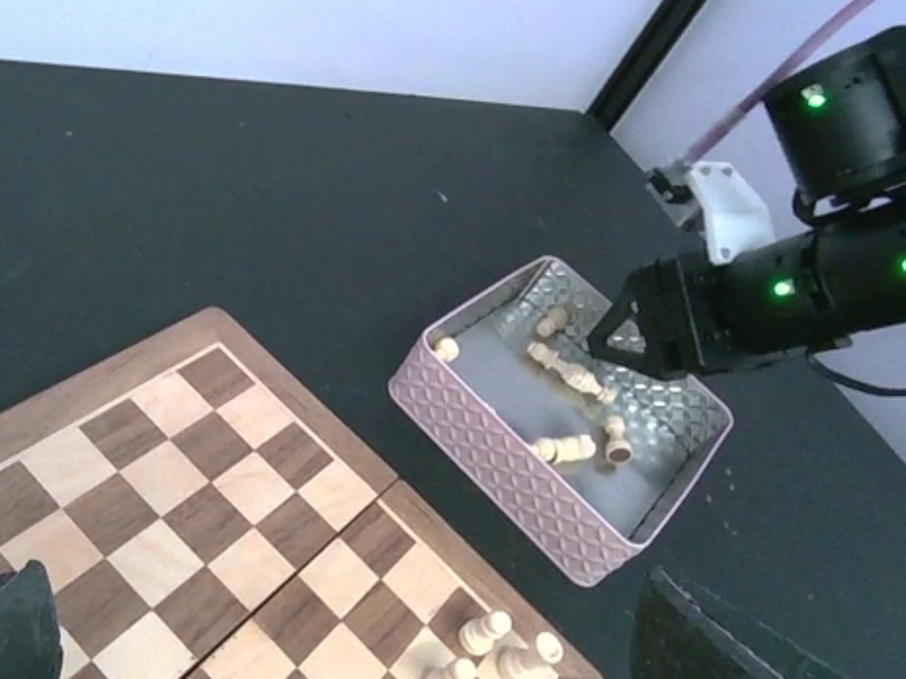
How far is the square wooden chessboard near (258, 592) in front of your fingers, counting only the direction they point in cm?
about 18.5 cm
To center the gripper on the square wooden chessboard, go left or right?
left
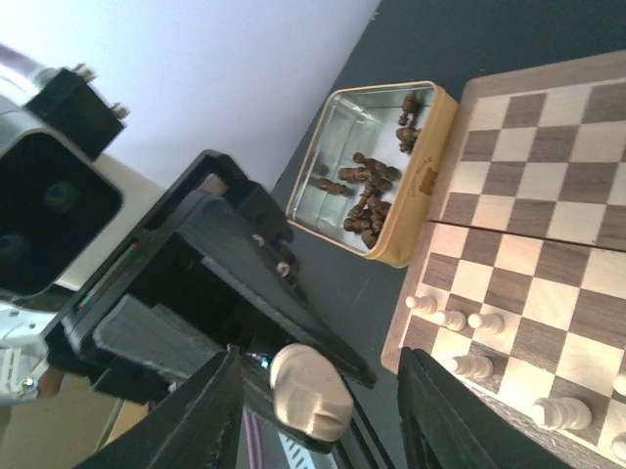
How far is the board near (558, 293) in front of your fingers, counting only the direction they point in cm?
about 14.8 cm
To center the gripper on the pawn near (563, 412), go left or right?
right
